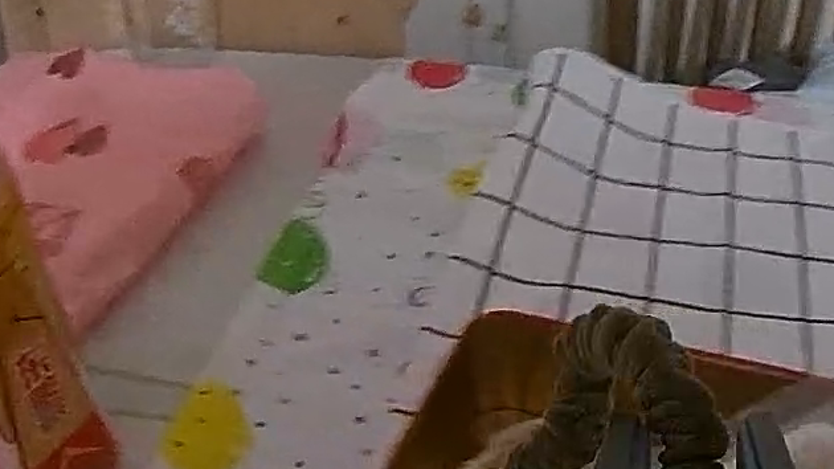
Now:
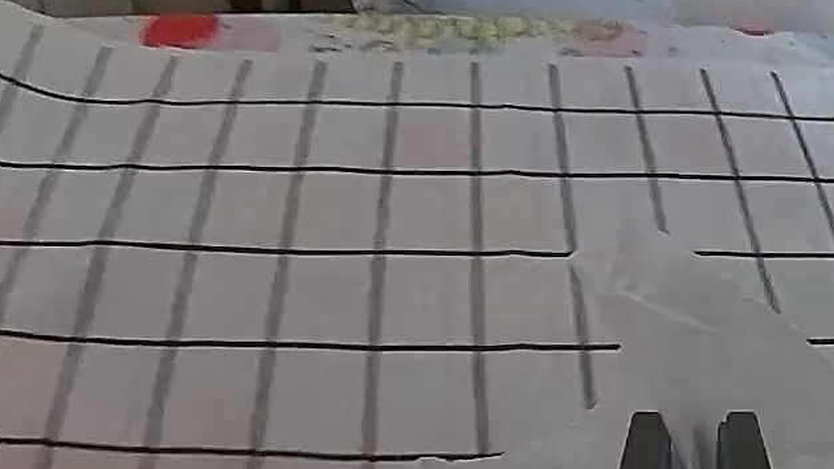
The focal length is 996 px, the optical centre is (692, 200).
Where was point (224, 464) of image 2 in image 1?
out of view
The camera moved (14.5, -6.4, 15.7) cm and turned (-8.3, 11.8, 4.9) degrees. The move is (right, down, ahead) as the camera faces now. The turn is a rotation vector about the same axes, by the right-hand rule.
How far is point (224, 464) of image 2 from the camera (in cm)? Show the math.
In image 1: out of view, so can't triangulate
Depth ≈ 28.9 cm
